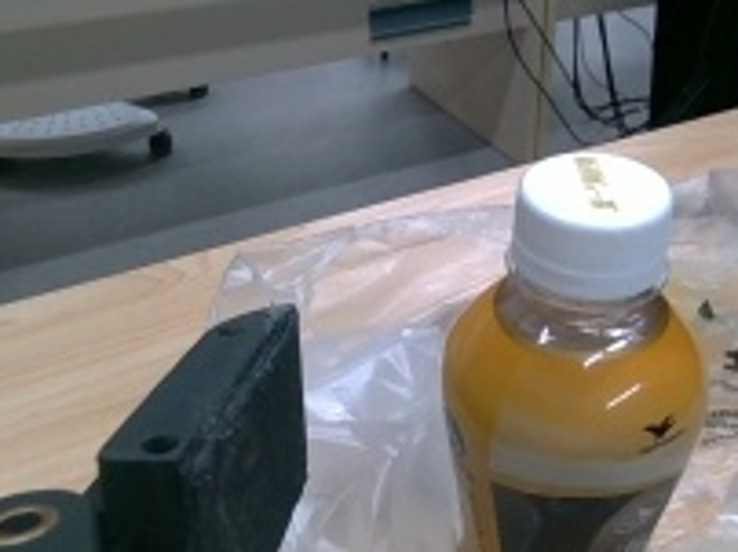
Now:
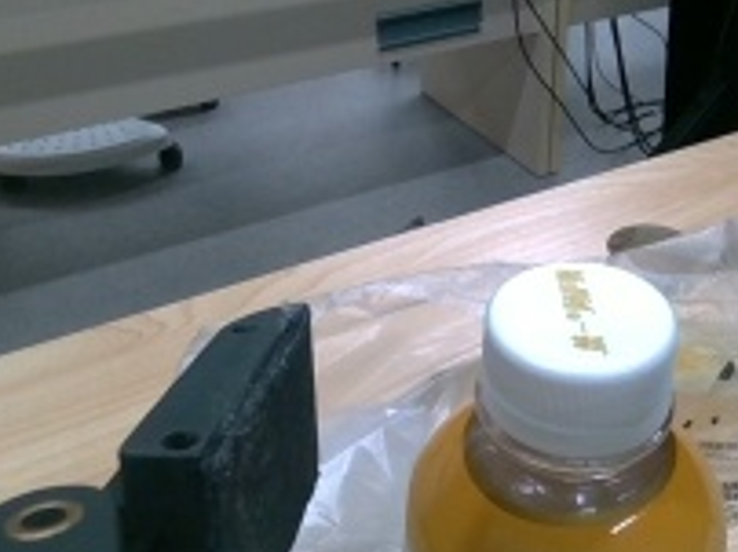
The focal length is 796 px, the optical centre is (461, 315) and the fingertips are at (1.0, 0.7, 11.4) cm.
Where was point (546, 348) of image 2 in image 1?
[570, 208]
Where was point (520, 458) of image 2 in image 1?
[546, 304]
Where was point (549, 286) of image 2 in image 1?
[570, 169]
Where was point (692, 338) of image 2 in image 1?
[680, 272]
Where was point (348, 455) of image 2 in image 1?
[370, 366]
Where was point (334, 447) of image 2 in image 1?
[357, 364]
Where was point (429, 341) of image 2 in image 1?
[438, 278]
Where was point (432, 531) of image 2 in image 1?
[465, 381]
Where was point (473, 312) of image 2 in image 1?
[483, 246]
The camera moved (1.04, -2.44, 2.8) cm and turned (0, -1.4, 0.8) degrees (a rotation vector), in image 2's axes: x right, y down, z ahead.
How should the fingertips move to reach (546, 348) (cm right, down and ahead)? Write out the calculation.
Same point in image 1: (570, 208)
Lens distortion: small
Corrected for the turn = (570, 208) rotated by (0, 1.4, -0.8) degrees = (588, 206)
Disparity in y = 206 - 348 = -142 px
Pixels from centre = 206 - 315 = -109 px
Depth = (focal length × move down - pixels from centre × move ahead) / disparity = (796 × (-2.44) - (-109) × 2.8) / (-142) = (-1942.24 - (-305.2)) / (-142) = -1637.04 / (-142) = 11.5 cm
Right of the camera = (x - centre x) × depth / focal length = (546 - 461) × 11.5 / 796 = 1.2 cm
Down from the camera = (y - centre y) × depth / focal length = (348 - 315) × 11.5 / 796 = 0.5 cm
Offset = (right, down, depth) - fingertips = (1.2, 0.5, 11.5) - (1.0, 0.7, 11.4) = (0.2, -0.2, 0.1) cm
Between the fingers? yes
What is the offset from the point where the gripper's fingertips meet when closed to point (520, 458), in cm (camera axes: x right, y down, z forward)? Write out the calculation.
Same point in image 1: (546, 304)
Lens distortion: small
Corrected for the turn = (546, 304) rotated by (0, 1.4, -0.8) degrees = (566, 303)
Disparity in y = 303 - 458 = -155 px
Pixels from centre = 303 - 315 = -12 px
Depth = (focal length × move down - pixels from centre × move ahead) / disparity = (796 × (-2.44) - (-12) × 2.8) / (-155) = (-1942.24 - (-33.6)) / (-155) = -1908.64 / (-155) = 12.3 cm
Right of the camera = (x - centre x) × depth / focal length = (520 - 461) × 12.3 / 796 = 0.9 cm
Down from the camera = (y - centre y) × depth / focal length = (458 - 315) × 12.3 / 796 = 2.2 cm
Offset = (right, down, depth) - fingertips = (0.9, 2.2, 12.3) - (1.0, 0.7, 11.4) = (-0.1, 1.5, 0.9) cm
Between the fingers? maybe
